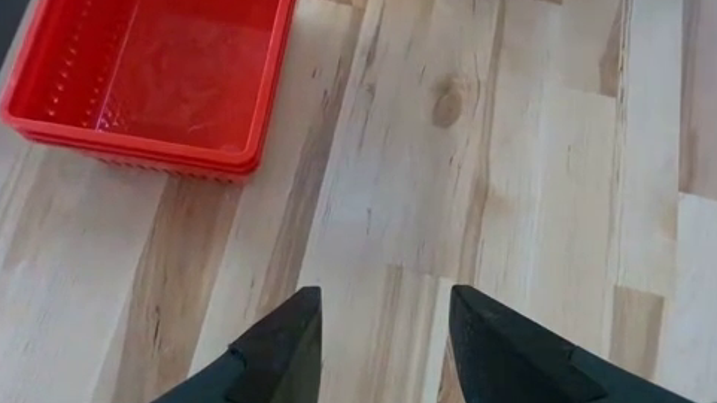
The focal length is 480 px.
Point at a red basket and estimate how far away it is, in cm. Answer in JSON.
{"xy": [158, 51], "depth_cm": 29.1}
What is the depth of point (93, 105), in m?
0.27
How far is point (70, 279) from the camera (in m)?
0.26
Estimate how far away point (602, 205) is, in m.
0.30
